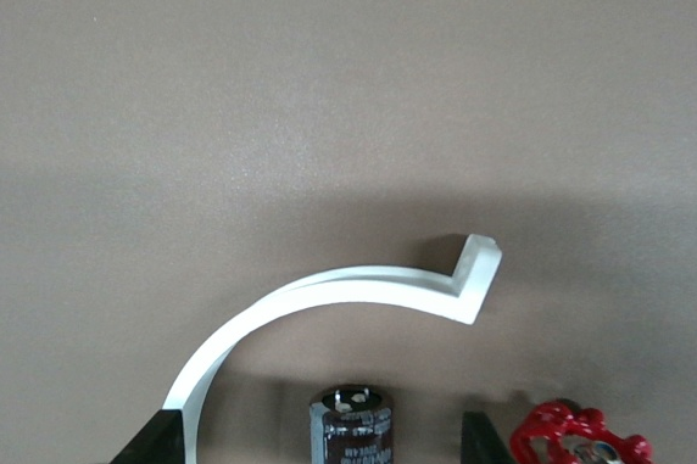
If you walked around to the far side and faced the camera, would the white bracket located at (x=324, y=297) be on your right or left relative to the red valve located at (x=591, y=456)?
Right
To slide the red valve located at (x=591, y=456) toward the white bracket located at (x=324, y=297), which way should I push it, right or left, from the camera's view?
Left
